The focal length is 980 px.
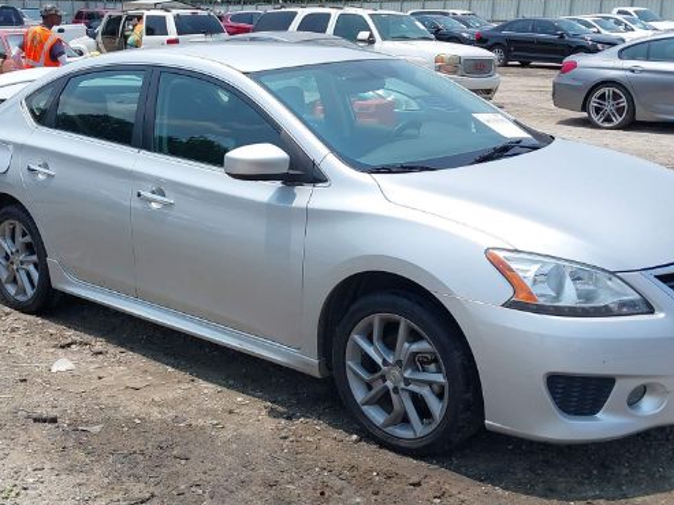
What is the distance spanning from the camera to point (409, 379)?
13.9ft

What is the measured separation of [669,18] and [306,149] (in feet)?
174

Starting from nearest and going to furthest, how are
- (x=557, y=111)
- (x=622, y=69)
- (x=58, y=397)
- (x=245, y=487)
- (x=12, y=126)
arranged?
(x=245, y=487) < (x=58, y=397) < (x=12, y=126) < (x=622, y=69) < (x=557, y=111)

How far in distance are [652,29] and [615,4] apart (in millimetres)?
17841

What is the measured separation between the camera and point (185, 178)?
500 centimetres

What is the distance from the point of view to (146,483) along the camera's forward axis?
4.14 metres

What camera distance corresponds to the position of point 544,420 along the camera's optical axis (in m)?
3.93

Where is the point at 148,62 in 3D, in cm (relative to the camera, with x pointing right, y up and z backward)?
(-105, 106, -541)

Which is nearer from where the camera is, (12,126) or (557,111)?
(12,126)

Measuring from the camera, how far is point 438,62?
1686 cm

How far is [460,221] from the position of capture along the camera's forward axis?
4.10 m

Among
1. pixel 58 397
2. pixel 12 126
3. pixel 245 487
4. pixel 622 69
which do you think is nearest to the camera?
pixel 245 487

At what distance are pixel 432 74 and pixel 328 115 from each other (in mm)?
1093

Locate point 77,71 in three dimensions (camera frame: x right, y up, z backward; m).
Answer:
(-1.57, 1.09, -5.86)

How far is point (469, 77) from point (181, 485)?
45.1 ft

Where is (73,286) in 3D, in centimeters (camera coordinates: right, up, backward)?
(-158, -20, -579)

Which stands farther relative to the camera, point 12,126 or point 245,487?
point 12,126

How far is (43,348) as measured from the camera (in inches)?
226

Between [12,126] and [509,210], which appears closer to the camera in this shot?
[509,210]

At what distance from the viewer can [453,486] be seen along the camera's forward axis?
4101 mm

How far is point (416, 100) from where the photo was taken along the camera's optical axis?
5.24 meters

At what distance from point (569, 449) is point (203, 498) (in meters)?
1.64

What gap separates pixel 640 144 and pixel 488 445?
1005 centimetres
